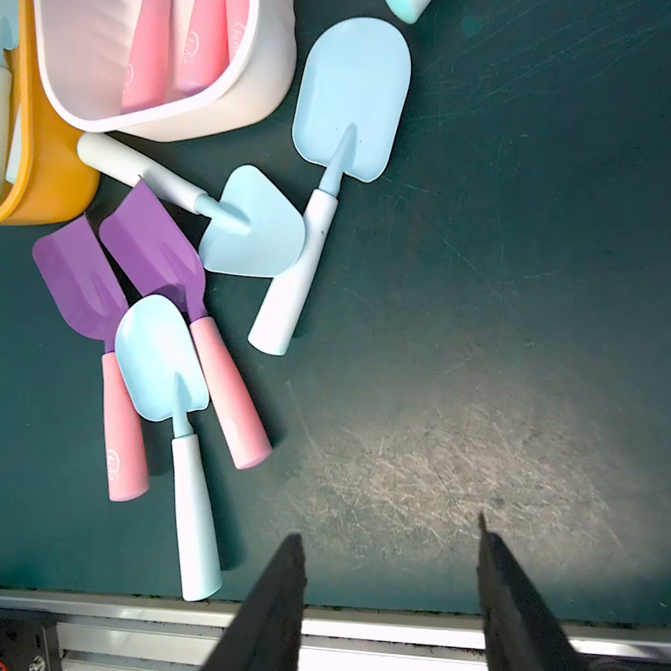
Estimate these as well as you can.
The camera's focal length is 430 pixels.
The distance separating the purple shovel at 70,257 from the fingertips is 36.0 centimeters.
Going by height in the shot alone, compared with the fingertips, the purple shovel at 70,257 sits higher.
